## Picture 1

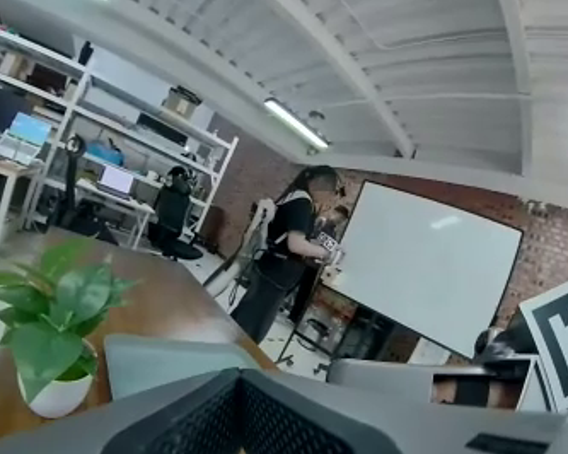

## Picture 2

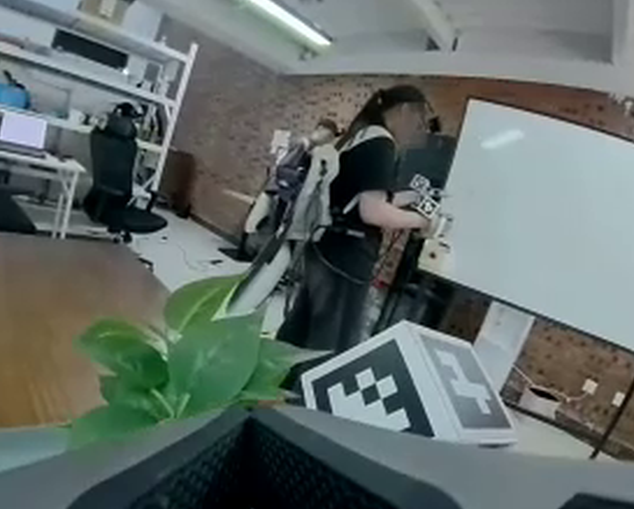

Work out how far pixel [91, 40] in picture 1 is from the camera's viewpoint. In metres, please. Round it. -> 2.3 m
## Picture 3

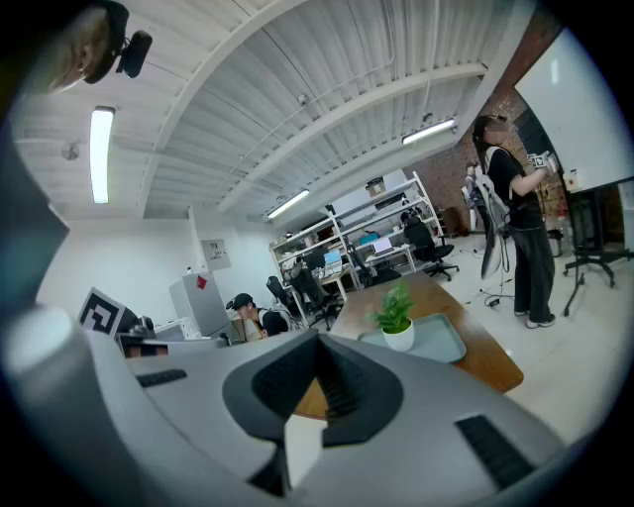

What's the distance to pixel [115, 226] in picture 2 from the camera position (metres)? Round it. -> 2.1 m
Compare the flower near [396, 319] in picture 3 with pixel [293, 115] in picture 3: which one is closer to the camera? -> the flower near [396, 319] in picture 3
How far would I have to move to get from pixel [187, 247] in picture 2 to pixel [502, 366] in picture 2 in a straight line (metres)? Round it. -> 3.2 m
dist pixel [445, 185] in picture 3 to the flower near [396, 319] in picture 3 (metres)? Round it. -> 5.7 m
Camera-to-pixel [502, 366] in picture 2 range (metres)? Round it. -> 2.5 m
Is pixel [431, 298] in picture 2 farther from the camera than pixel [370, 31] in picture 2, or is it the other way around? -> pixel [370, 31] in picture 2
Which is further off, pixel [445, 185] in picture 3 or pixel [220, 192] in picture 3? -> pixel [445, 185] in picture 3
